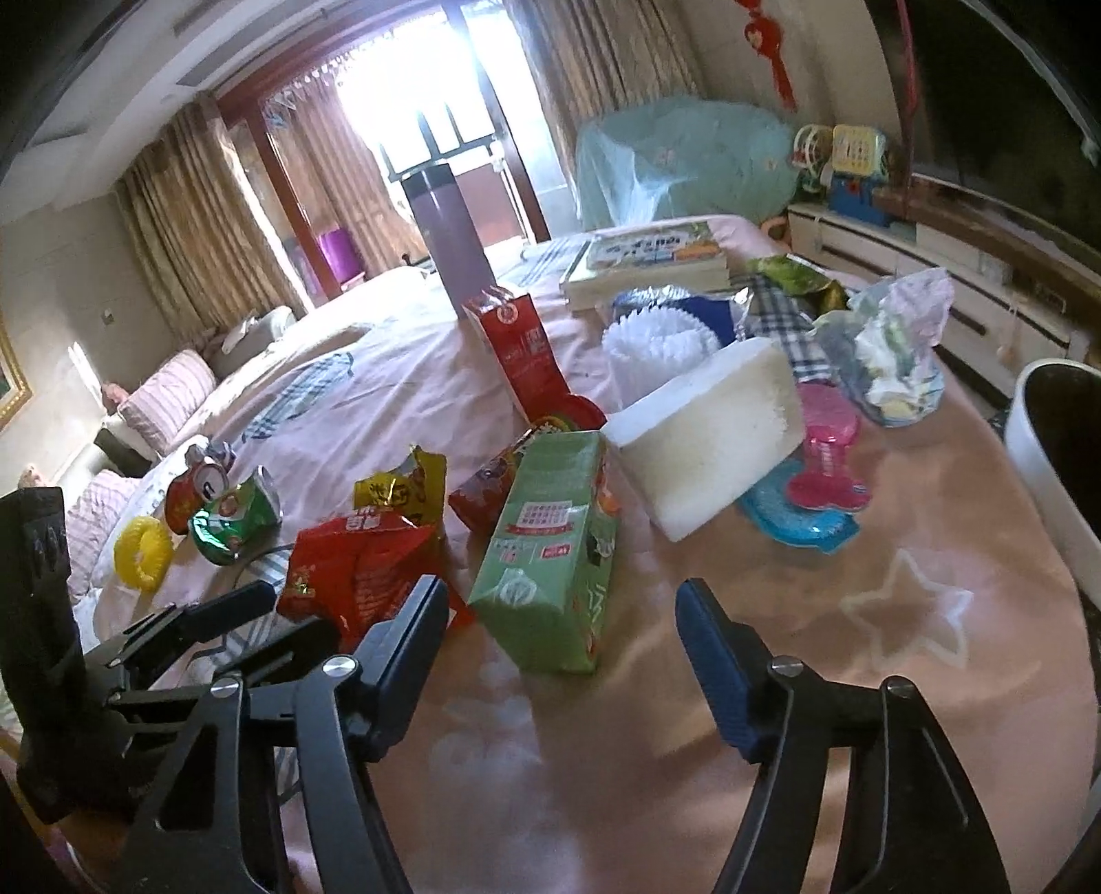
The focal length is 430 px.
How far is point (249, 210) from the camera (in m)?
1.587
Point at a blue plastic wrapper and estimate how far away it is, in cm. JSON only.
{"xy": [724, 311], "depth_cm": 20.8}
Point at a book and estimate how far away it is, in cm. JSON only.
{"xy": [686, 256], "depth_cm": 32.7}
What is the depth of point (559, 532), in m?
0.132
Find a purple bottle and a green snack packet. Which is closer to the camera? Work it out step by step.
Purple bottle: at (441, 215), depth ≈ 39.8 cm
Green snack packet: at (541, 588), depth ≈ 11.6 cm
Compare the depths: 11.6 < 39.8
Answer: green snack packet
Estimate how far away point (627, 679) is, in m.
0.125
